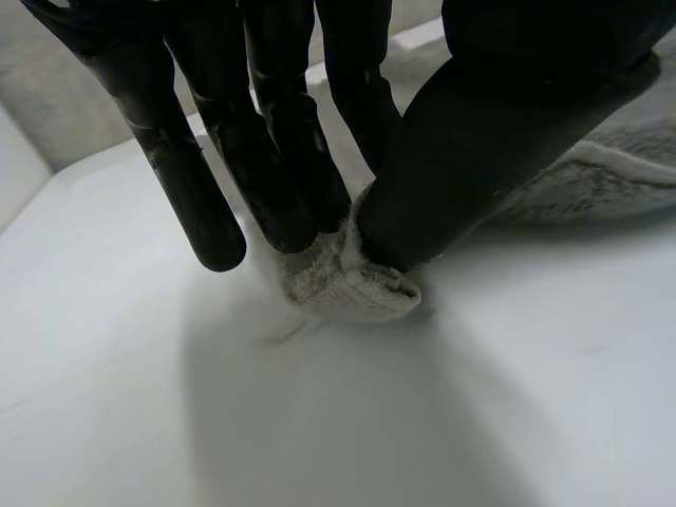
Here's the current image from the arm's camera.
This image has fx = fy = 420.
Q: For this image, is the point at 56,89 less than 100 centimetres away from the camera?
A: yes
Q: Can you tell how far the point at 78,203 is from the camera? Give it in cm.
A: 41.3 centimetres
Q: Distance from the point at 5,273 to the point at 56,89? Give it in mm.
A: 384 millimetres
